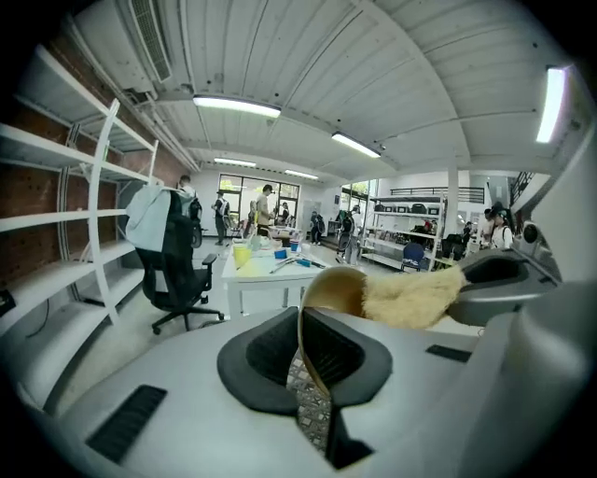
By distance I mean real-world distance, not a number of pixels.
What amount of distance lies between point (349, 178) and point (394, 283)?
17.689ft

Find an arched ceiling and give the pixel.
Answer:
[373, 65]

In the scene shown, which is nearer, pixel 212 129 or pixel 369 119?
pixel 369 119

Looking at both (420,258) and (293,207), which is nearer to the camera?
(420,258)

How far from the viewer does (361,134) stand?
237.0 centimetres

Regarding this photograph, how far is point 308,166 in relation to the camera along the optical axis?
162.47 inches

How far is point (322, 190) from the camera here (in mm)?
5543

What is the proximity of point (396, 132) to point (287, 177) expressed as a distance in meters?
4.055

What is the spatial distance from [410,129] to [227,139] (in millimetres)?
4041

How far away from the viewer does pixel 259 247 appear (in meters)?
1.028

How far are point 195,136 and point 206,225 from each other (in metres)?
3.000

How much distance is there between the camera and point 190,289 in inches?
32.89

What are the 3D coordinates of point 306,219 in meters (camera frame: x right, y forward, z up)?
(0.270, 5.477, 0.728)

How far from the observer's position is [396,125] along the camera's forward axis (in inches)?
70.25

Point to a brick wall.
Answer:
(37,191)

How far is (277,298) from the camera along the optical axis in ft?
5.649

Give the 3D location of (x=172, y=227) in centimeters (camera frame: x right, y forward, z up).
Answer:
(-75.1, 66.1, 6.5)

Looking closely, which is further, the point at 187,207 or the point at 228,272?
the point at 187,207

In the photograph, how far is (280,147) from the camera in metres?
3.294
